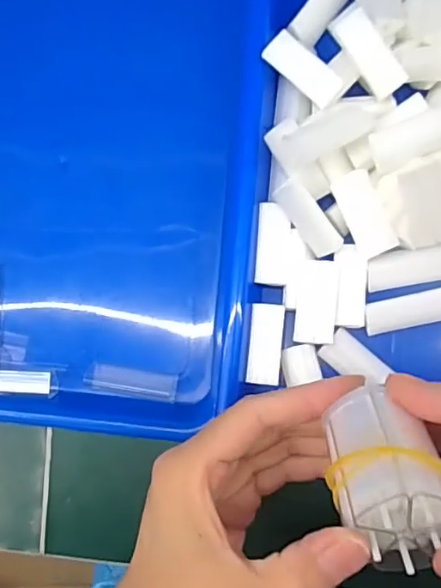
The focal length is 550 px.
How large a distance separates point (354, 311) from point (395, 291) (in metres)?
0.028

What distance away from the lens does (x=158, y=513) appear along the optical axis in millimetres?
217

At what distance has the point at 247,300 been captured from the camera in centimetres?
31.0

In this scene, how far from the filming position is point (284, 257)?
318 millimetres

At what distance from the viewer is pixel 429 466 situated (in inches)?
7.53

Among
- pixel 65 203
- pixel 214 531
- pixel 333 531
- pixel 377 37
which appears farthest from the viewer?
pixel 65 203

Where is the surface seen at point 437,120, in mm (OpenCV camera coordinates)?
(109, -86, 293)

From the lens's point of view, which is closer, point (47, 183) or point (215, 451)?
point (215, 451)

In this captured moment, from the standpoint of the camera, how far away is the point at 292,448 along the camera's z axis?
25.5 centimetres

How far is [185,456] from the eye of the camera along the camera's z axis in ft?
0.720

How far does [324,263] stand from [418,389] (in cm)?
11.0

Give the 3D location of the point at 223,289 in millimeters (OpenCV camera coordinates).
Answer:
(2, -1, 334)

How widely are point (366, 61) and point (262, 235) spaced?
0.106 metres

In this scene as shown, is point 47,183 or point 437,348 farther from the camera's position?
point 47,183

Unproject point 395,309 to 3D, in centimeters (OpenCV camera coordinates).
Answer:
(9.7, 1.0, 31.3)

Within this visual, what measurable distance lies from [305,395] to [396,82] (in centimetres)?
18.1

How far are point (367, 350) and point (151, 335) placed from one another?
0.417 ft

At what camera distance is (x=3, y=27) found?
38.2 cm

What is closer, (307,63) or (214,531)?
(214,531)

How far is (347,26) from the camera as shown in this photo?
31.2cm

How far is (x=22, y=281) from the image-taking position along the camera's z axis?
352 mm

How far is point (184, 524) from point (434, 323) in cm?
18.4

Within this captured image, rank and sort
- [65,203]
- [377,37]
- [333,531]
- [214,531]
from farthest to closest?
[65,203], [377,37], [214,531], [333,531]
